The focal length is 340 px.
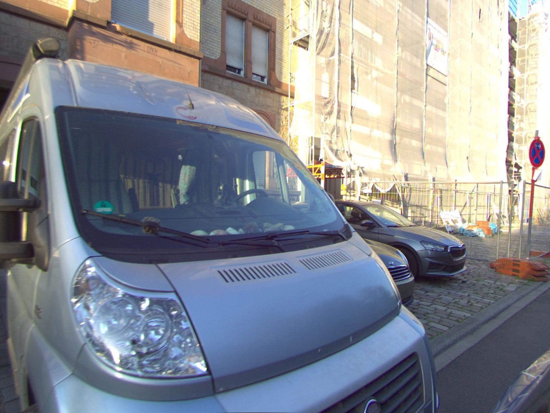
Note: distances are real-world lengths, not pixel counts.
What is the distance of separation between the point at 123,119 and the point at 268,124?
1.54m

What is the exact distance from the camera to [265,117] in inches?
118

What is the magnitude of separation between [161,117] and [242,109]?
0.89m

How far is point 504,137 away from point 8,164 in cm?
2727

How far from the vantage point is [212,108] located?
251cm

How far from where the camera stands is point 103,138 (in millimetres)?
2677

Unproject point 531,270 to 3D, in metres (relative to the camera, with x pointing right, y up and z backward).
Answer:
(5.24, -1.26, -7.29)

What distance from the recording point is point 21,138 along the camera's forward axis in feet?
9.91

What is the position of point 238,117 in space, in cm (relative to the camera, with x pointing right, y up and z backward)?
(-28, 65, -259)

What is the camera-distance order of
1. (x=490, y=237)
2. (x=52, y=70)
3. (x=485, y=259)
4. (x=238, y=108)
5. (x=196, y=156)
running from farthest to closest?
(x=490, y=237) > (x=485, y=259) > (x=196, y=156) > (x=238, y=108) > (x=52, y=70)

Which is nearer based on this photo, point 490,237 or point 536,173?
point 490,237

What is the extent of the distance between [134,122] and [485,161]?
22.7 m

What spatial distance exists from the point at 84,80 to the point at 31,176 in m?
0.69

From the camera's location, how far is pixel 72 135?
1.72 m

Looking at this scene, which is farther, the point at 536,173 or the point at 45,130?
the point at 536,173

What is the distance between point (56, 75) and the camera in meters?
1.96

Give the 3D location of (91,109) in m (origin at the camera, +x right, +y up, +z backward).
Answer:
(-1.01, 0.51, -1.82)

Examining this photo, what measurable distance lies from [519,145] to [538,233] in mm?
18023

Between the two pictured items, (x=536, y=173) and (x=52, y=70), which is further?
(x=536, y=173)

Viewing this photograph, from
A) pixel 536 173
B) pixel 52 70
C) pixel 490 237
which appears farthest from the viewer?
pixel 536 173

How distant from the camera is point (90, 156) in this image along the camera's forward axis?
2630 mm

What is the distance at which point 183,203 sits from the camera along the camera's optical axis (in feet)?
5.80

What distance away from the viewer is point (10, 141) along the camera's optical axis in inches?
125
